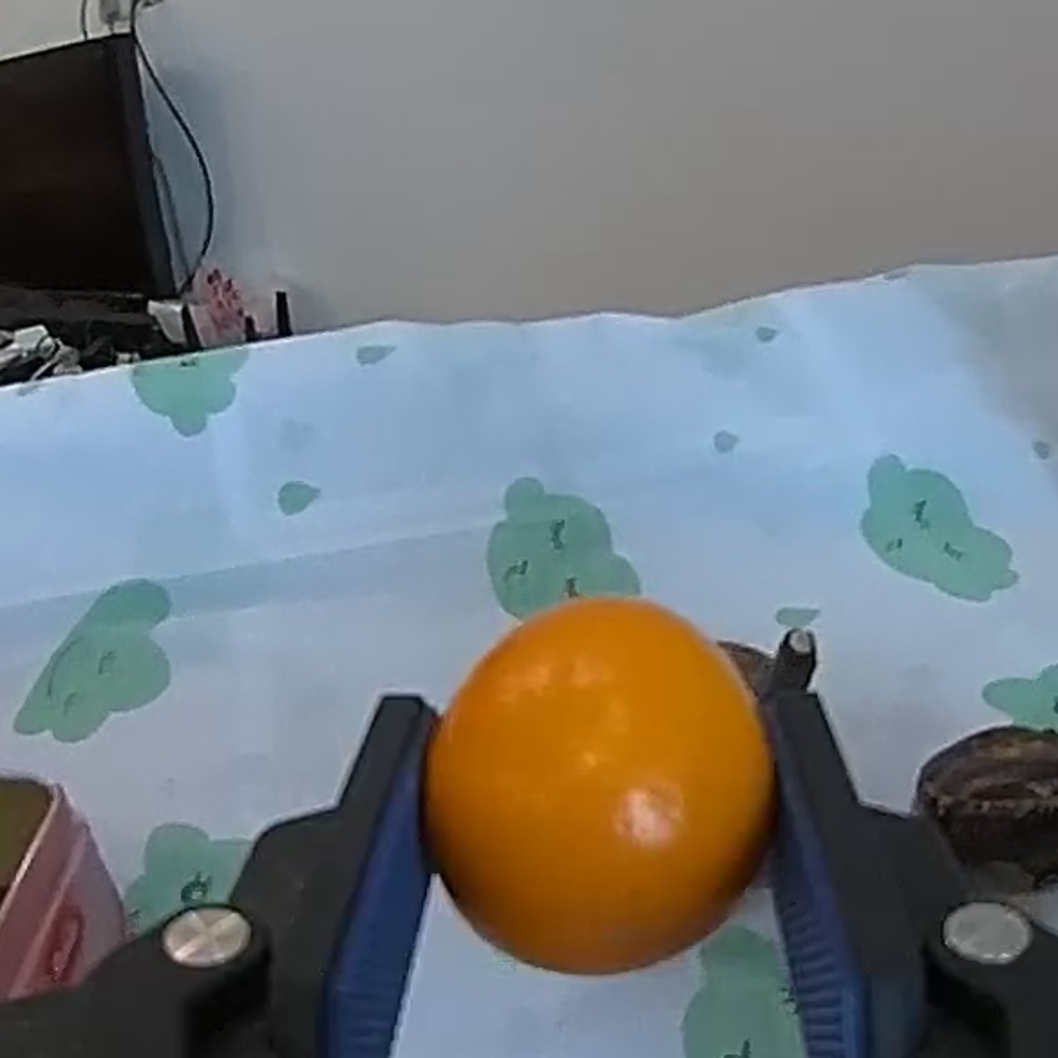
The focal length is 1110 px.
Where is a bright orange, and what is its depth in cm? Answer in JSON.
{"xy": [597, 784], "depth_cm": 9.5}
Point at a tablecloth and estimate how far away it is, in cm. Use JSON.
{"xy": [449, 530], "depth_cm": 34.7}
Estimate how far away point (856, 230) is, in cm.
128.2
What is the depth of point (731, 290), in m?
1.381
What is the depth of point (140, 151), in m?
1.580
